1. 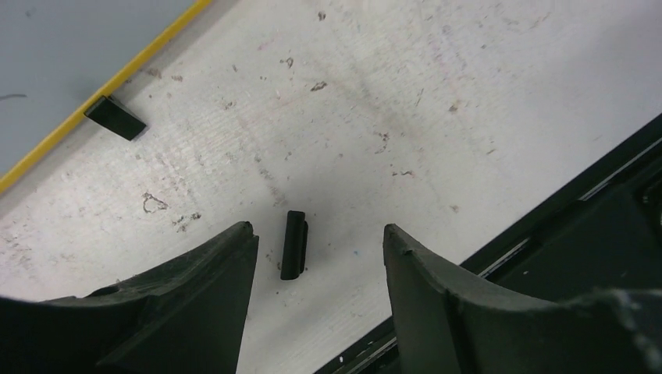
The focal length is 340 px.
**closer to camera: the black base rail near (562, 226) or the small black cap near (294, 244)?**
That would be the small black cap.

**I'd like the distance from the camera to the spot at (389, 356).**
Maybe 23.4 centimetres.

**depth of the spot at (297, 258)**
Approximately 21.1 centimetres.

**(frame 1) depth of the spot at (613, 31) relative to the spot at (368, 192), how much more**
4.0 centimetres more distance.

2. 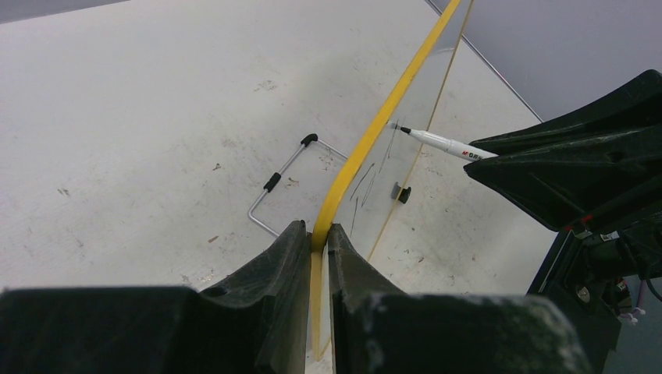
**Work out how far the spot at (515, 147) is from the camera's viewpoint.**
I'd estimate 23.4 centimetres.

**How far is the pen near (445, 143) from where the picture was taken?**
Maybe 23.2 centimetres.

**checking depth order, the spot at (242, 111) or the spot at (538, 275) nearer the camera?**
Going with the spot at (242, 111).

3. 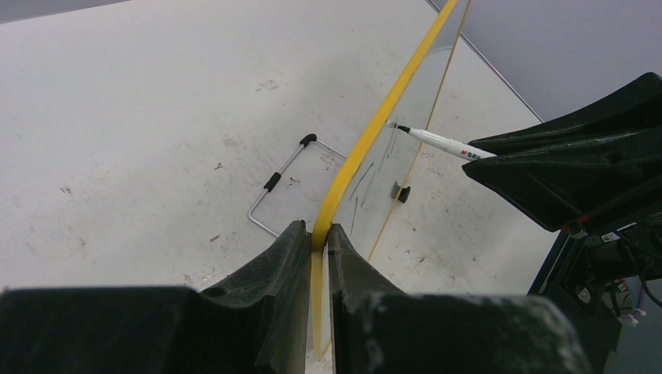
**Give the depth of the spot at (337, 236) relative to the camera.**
11.9 centimetres or so.

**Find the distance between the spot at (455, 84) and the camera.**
I'd estimate 68.6 centimetres.

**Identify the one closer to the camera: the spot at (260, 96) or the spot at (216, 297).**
The nearer one is the spot at (216, 297).

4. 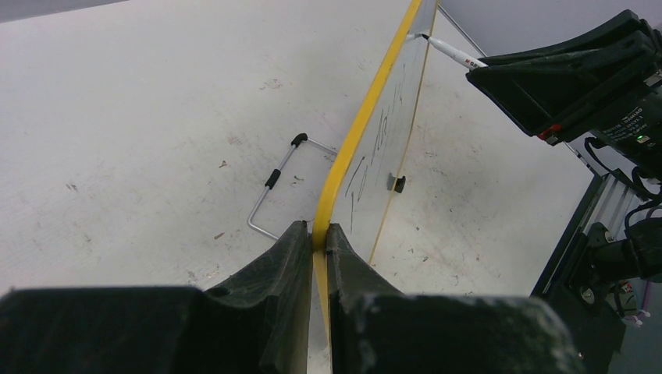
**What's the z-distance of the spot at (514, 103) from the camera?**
30.4 centimetres.

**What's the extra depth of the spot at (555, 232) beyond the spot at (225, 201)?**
19.9 centimetres behind.

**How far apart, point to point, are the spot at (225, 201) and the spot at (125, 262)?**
The distance is about 12.0 centimetres.

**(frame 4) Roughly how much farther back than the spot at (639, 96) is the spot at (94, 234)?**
The spot at (94, 234) sits 9.0 centimetres further back.

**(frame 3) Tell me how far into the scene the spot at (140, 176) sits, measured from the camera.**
It's 37.9 centimetres away.

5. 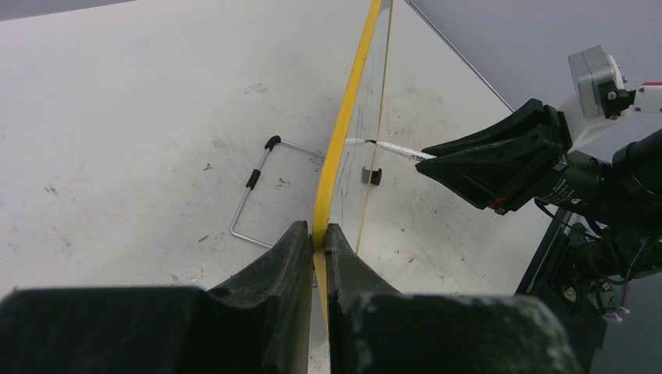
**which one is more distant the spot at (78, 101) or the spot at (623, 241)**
Farther: the spot at (623, 241)

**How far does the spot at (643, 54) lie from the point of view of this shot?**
63.3 centimetres or so.

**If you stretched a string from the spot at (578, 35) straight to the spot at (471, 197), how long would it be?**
Somewhere around 59.2 centimetres.

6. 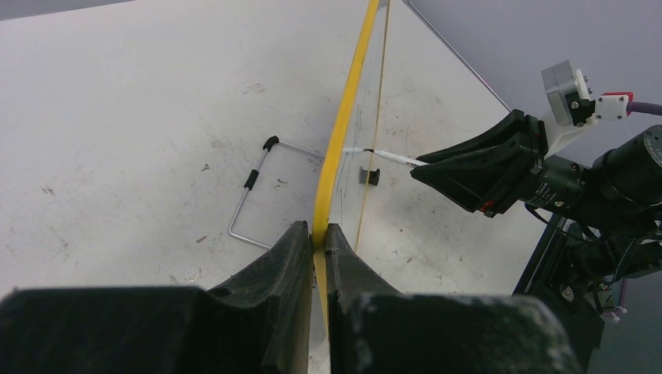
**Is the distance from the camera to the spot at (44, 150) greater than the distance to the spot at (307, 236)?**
Yes

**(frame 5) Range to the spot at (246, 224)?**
The depth is 40.5 centimetres.

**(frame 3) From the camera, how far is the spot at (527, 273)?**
53.7 centimetres, roughly.

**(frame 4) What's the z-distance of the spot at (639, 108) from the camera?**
Roughly 26.1 centimetres.

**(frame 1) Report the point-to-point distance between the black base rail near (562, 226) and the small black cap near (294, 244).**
Around 21.1 centimetres, point to point.

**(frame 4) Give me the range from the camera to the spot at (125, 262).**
Approximately 33.7 centimetres.

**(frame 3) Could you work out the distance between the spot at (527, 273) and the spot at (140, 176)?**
About 57.5 centimetres, straight-line.

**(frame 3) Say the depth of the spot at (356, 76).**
58.4 centimetres, roughly.

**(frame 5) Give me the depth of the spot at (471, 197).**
It's 34.6 centimetres away.

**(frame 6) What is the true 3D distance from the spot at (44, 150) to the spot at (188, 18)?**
~28.7 centimetres

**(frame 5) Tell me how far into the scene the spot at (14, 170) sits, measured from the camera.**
Its depth is about 33.6 centimetres.

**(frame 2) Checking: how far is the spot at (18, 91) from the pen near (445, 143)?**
45.2 centimetres

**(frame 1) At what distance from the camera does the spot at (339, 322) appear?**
Roughly 22.4 centimetres.

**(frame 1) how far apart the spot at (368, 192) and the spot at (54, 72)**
That's roughly 19.1 centimetres.

